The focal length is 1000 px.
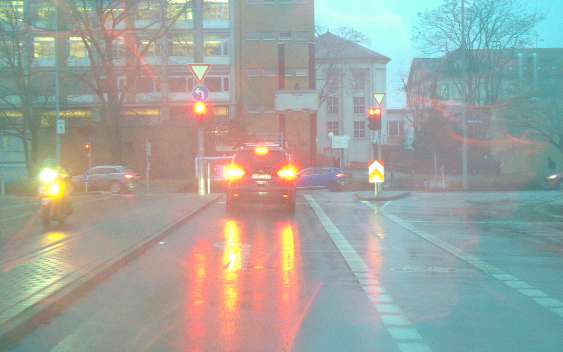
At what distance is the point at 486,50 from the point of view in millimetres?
33966

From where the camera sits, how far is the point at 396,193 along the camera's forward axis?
34.7 m

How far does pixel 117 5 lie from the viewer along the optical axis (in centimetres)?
3416

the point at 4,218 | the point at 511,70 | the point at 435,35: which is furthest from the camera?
the point at 435,35

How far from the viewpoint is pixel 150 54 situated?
34.6 m

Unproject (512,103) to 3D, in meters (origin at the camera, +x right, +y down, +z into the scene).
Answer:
(6.44, -1.88, 27.84)

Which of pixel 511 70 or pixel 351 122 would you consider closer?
pixel 511 70

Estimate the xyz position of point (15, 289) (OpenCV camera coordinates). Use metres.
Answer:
(-2.70, 1.19, 10.29)

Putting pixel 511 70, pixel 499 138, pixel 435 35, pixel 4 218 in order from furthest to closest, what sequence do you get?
pixel 435 35 → pixel 499 138 → pixel 511 70 → pixel 4 218

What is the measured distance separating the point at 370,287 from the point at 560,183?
9.02 m

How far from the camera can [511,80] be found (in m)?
28.0

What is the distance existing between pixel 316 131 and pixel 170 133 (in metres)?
5.08

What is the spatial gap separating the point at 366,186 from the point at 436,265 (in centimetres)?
357

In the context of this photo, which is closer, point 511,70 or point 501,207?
point 511,70

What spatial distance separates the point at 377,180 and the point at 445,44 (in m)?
5.17

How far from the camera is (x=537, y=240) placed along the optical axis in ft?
91.0

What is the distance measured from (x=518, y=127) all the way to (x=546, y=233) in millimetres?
2993

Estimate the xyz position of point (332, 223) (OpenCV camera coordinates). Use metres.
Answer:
(1.81, 1.74, 34.79)

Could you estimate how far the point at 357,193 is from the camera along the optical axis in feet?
114

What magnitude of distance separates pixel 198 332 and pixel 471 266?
9661 millimetres

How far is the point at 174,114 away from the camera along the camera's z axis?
34855 mm

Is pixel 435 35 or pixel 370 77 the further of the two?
pixel 435 35

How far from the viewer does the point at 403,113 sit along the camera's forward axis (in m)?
34.6
